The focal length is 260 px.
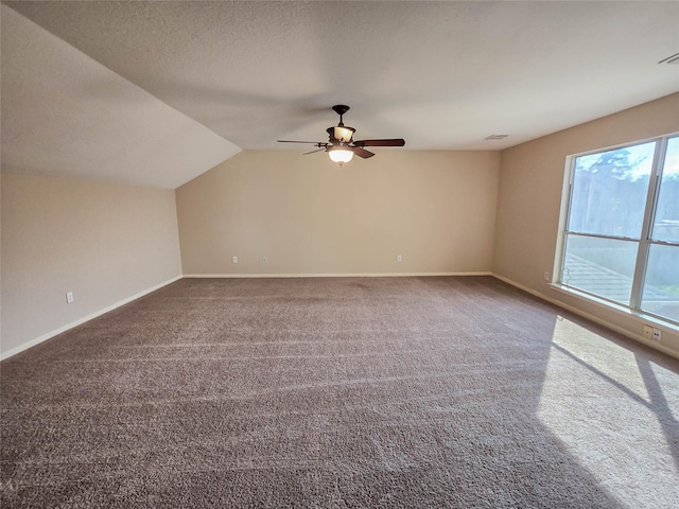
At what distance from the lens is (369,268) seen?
5449 millimetres

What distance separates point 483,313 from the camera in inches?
140

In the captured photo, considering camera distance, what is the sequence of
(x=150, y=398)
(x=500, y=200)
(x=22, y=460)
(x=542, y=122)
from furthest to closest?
(x=500, y=200), (x=542, y=122), (x=150, y=398), (x=22, y=460)

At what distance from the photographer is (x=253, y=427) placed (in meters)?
1.73

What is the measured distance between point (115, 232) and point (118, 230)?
7cm

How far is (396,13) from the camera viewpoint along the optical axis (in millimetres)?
1494

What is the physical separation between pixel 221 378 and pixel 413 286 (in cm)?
344

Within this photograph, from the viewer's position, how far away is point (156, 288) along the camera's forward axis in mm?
4570

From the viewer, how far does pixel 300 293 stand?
173 inches

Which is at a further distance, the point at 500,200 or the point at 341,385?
the point at 500,200

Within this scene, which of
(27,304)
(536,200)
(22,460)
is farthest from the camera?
(536,200)

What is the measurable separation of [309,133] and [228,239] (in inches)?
104

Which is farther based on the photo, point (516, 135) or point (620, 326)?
point (516, 135)

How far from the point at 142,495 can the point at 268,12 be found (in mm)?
2633

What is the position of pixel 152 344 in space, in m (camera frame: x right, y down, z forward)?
(-1.96, 0.94, 2.77)

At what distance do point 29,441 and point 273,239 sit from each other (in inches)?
156

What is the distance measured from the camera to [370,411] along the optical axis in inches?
73.5

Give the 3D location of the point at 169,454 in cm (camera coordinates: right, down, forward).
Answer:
(-99, 116, 153)

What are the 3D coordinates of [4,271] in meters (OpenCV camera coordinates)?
(-3.13, 0.16, 2.47)

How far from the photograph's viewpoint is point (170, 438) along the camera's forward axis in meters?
1.64

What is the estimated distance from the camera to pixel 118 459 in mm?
1497

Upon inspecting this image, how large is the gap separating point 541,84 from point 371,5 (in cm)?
185

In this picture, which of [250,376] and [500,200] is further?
[500,200]
